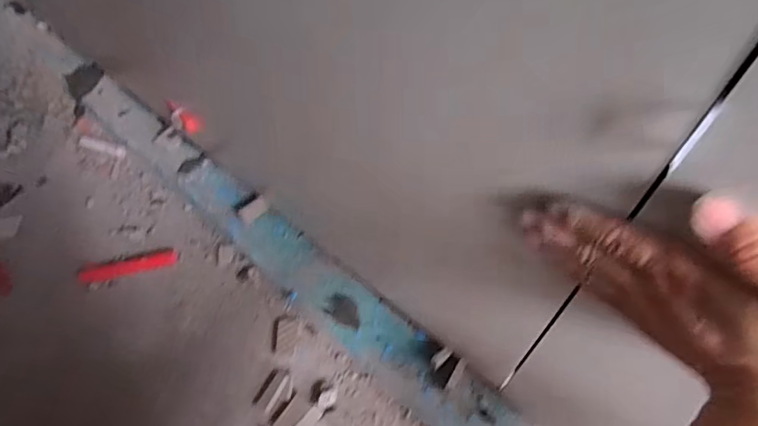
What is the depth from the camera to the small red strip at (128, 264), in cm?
68.1
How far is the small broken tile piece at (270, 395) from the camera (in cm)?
60.7
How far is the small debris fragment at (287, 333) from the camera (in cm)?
64.9
